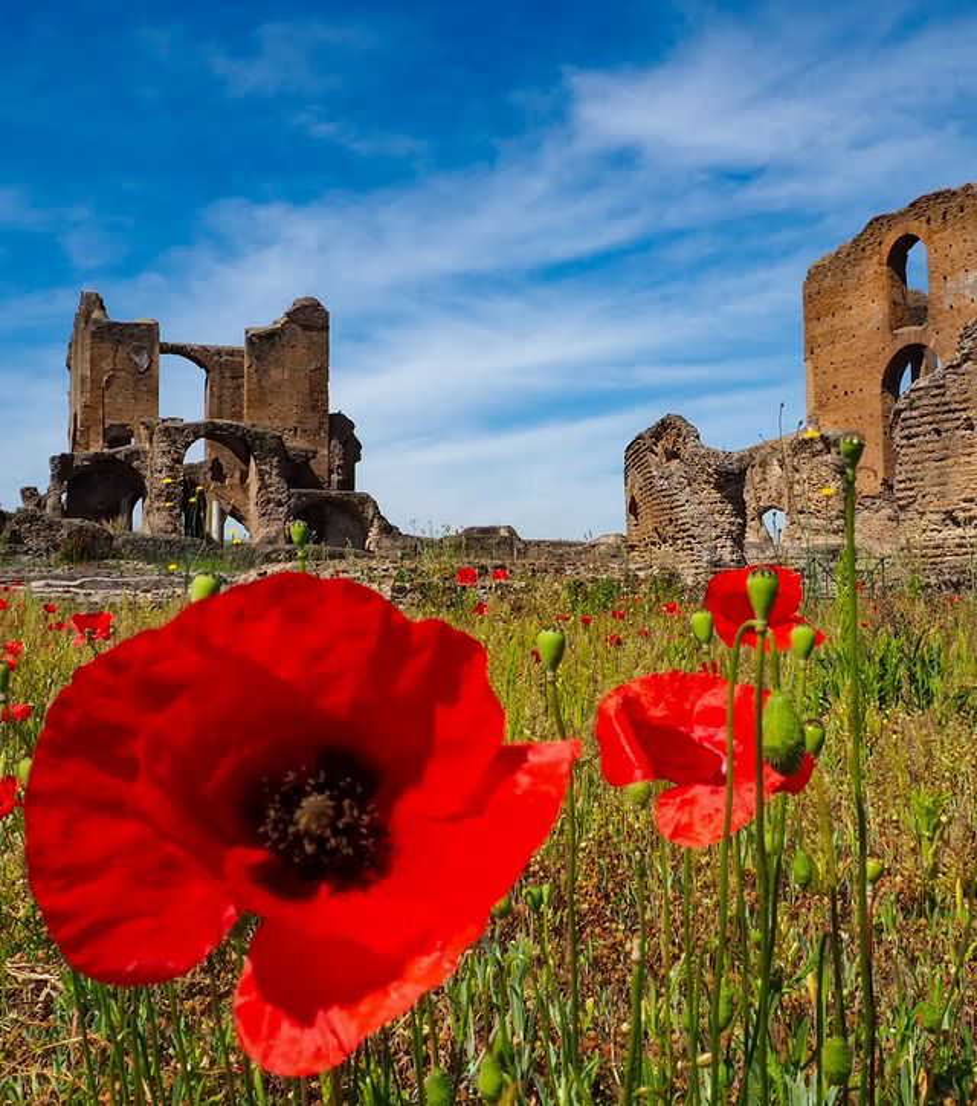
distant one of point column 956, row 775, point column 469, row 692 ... point column 956, row 775
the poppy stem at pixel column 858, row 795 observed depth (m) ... 0.366
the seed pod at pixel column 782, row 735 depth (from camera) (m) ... 0.366
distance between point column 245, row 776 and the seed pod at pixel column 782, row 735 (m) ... 0.128
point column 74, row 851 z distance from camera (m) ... 0.357
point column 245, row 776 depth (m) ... 0.359
